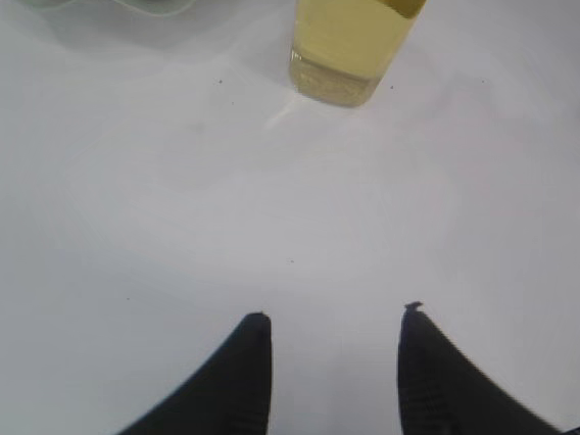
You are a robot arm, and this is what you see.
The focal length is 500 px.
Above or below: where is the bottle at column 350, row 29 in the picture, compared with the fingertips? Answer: above
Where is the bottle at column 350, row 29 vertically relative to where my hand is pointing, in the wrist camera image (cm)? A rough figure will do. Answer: 7 centimetres up
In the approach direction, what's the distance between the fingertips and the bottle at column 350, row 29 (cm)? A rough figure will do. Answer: approximately 17 centimetres
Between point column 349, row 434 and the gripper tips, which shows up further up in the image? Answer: the gripper tips
